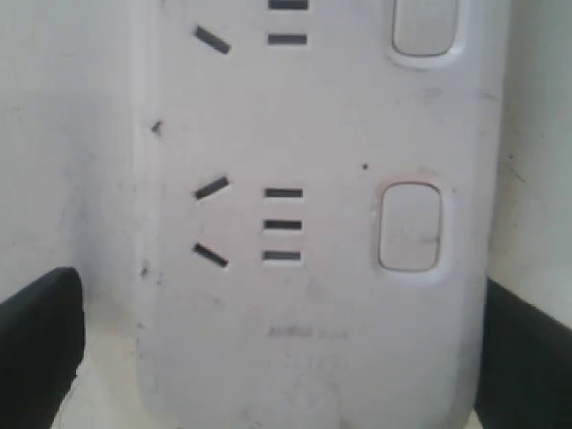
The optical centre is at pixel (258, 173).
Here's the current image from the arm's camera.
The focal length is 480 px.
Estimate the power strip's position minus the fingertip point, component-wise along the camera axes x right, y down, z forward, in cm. [0.9, -4.6, -3.3]
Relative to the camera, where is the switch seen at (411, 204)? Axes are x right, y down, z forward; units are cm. [2.8, 0.6, 8.8]
